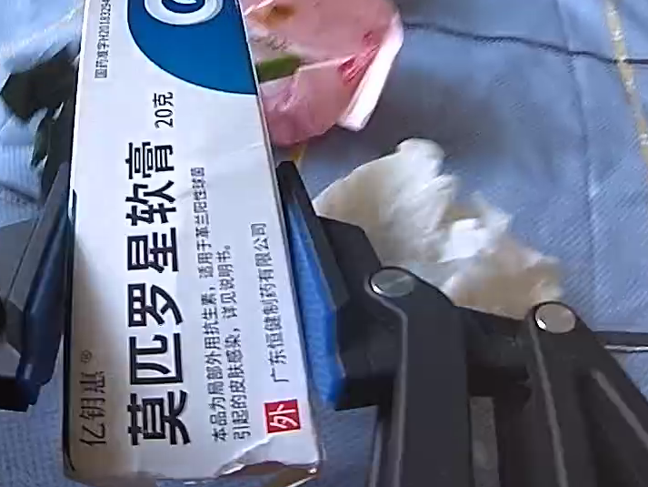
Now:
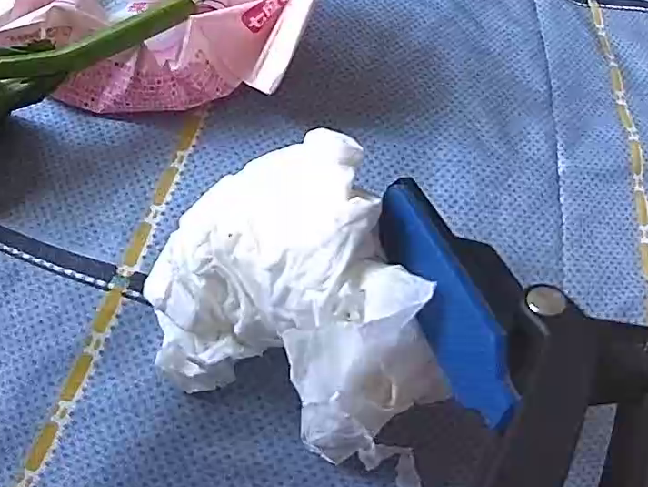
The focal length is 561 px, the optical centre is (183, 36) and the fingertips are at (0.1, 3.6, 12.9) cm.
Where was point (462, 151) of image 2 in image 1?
[512, 180]
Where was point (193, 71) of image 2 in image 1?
[298, 112]
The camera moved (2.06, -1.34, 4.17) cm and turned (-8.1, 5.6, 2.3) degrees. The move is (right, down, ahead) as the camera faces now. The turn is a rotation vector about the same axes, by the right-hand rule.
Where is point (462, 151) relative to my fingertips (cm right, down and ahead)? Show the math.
Same point in image 1: (512, 180)
Lens distortion: too large to triangulate
Depth by eye ≈ 16.0 cm
Right of the camera ≈ 8.8 cm
Down from the camera ≈ 3.6 cm
Offset = (right, down, depth) − fingertips = (8.8, 3.6, 16.0) − (0.1, 3.6, 12.9) = (8.7, 0.0, 3.1) cm
If I closed now, would that point be between the fingertips? no
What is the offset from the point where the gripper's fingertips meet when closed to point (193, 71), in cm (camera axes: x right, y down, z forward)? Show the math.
Same point in image 1: (298, 112)
Lens distortion: too large to triangulate
Depth by eye ≈ 17.1 cm
Right of the camera = (x − centre x) × depth / focal length = (193 − 183) × 17.1 / 561 = 0.3 cm
Down from the camera = (y − centre y) × depth / focal length = (71 − 36) × 17.1 / 561 = 1.1 cm
Offset = (right, down, depth) − fingertips = (0.3, 1.1, 17.1) − (0.1, 3.6, 12.9) = (0.2, -2.5, 4.2) cm
If I closed now, would that point be between the fingertips? no
